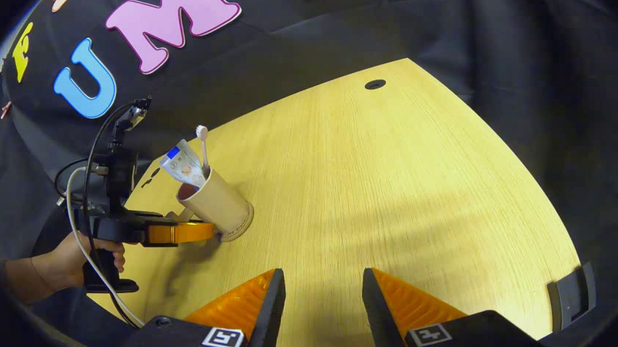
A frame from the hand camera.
Prompt: the camera and point (431,44) less than 20 centimeters apart? Format: JSON
Response: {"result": false}

Prompt: Point (469,186) farther than point (450,273) by? (Unit: cm) Format: JSON
Response: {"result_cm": 5.3}

Prompt: Depth of point (430,237) from the viewer? (Unit: cm) Format: JSON
Response: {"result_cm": 21.8}

